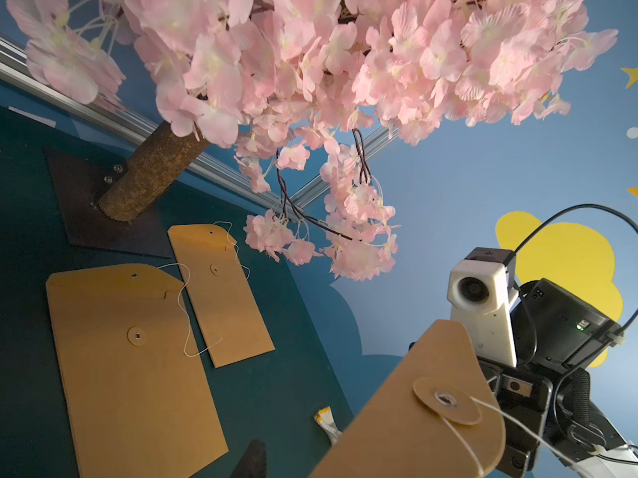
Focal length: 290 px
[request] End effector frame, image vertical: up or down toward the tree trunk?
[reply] Up
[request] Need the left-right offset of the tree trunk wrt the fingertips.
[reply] Left: 18.1 cm
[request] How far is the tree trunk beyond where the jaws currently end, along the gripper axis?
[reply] 31.1 cm
